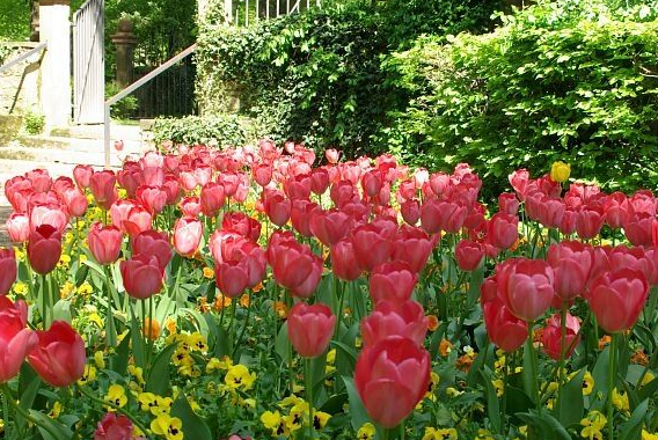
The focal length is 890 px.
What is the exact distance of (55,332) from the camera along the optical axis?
5.72 feet

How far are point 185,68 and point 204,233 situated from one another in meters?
14.5

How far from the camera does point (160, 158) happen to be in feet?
15.8

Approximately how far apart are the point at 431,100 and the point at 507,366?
7.45m

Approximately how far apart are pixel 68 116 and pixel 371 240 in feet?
44.9

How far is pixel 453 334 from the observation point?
3.16 meters

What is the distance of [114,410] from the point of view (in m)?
2.24

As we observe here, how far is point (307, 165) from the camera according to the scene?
4.90 m

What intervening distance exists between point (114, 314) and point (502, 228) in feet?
4.78

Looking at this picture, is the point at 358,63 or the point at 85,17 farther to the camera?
the point at 85,17

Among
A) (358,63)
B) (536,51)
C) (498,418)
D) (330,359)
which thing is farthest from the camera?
(358,63)

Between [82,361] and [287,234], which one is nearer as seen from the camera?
[82,361]

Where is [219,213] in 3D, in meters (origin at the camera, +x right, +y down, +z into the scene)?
(-0.55, -0.03, 4.47)

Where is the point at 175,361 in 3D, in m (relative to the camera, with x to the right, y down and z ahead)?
(-0.46, 0.43, 2.70)

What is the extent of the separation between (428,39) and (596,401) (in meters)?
9.24

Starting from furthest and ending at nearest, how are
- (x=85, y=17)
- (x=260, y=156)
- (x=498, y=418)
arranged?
(x=85, y=17)
(x=260, y=156)
(x=498, y=418)

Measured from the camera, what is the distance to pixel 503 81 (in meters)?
8.29

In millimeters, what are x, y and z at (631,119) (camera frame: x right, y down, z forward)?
(2427, -803, 6976)

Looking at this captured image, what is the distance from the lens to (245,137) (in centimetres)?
1330

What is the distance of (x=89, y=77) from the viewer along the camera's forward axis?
1596cm

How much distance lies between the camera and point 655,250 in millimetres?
2234

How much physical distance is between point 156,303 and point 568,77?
517 centimetres

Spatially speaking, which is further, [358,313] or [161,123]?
[161,123]
